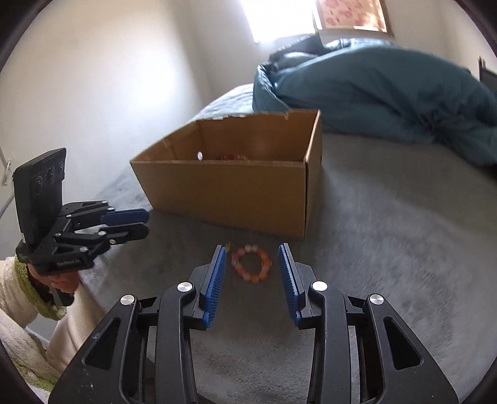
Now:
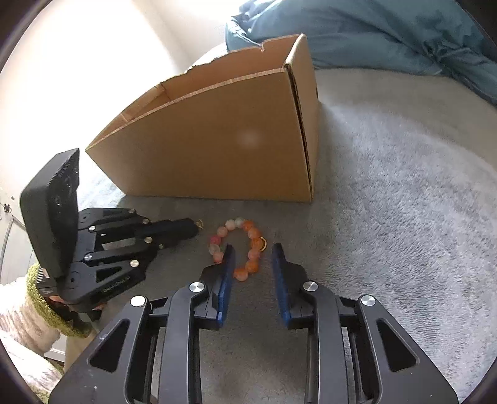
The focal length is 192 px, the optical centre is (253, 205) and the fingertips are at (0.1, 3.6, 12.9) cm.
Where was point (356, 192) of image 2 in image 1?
[334, 237]
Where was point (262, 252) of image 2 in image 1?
[268, 267]
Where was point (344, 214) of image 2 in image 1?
[323, 250]
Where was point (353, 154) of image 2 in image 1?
[337, 210]
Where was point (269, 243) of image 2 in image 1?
[274, 262]
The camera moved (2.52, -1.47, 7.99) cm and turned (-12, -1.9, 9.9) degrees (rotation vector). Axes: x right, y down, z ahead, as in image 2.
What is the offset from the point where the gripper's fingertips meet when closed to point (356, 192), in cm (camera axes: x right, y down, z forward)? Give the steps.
In image 1: (334, 237)
Lens distortion: too large to triangulate
Estimated depth ≈ 14.5 cm
Right of the camera ≈ 8.7 cm
Down from the camera ≈ -1.1 cm
From the fingertips = (right, down, depth) − fingertips = (8.7, -1.1, 14.5) − (0.1, 3.6, 12.9) = (8.6, -4.7, 1.6) cm
Between the fingers? no
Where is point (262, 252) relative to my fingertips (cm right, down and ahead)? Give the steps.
In image 1: (268, 267)
Lens distortion: small
Corrected for the turn = (268, 267) rotated by (12, 1.9, -9.9) degrees = (280, 221)
Shift in y = 221 − 252 = -31 px
Pixels from centre = 221 − 205 = 16 px
Depth = (focal length × move down − pixels from centre × move ahead) / shift = (192 × (-1.47) − 16 × 7.99) / (-31) = (-282.24 − 127.84) / (-31) = -410.08 / (-31) = 13.2 cm
Right of the camera = (x − centre x) × depth / focal length = (262 − 253) × 13.2 / 192 = 0.6 cm
Down from the camera = (y − centre y) × depth / focal length = (252 − 205) × 13.2 / 192 = 3.2 cm
From the fingertips = (right, down, depth) − fingertips = (0.6, 3.2, 13.2) − (0.1, 3.6, 12.9) = (0.5, -0.4, 0.3) cm
Between the fingers? yes
